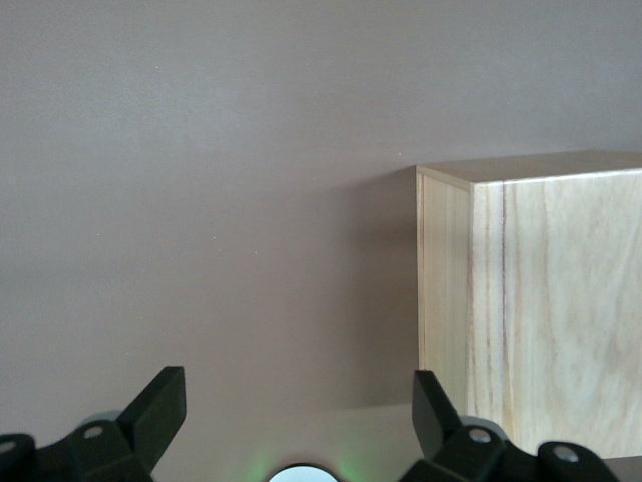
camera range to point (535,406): 17.1 inches
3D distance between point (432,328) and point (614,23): 19.1 inches
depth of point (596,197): 14.7 inches
